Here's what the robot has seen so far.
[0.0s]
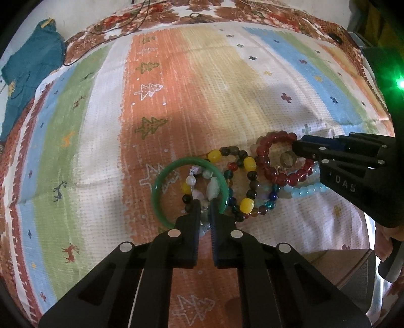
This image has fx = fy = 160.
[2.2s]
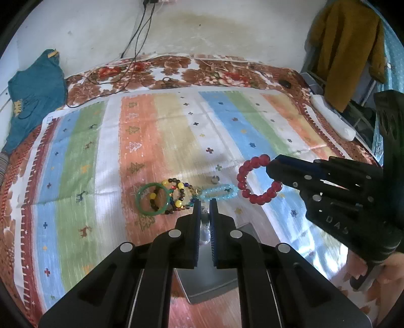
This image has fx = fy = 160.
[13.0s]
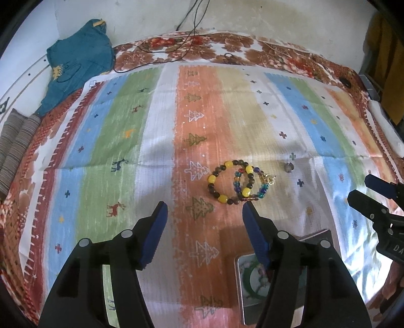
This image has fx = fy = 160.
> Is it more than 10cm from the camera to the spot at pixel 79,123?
yep
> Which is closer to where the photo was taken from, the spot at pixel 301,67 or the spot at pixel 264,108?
spot at pixel 264,108
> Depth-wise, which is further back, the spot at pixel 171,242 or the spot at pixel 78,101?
spot at pixel 78,101
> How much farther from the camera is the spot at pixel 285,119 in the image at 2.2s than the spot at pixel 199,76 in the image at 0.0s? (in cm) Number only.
40.2
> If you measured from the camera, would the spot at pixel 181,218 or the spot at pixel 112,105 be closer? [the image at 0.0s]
spot at pixel 181,218
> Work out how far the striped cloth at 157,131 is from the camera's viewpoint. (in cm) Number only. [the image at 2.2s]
42.0
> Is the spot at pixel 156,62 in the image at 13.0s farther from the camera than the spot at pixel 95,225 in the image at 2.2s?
yep
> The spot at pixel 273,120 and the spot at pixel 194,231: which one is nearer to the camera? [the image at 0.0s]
spot at pixel 194,231
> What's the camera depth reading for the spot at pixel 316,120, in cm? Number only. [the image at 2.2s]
69.0
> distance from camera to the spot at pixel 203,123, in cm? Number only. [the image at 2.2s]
47.0
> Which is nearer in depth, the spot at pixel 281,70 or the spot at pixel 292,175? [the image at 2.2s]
spot at pixel 292,175
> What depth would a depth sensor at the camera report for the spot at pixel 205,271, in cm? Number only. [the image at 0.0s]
11.9
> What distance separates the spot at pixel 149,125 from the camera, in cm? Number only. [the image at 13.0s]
30.7
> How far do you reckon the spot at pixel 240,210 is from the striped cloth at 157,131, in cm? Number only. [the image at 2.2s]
30.5
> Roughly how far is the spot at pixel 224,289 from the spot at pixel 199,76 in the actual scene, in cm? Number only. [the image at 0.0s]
26.9
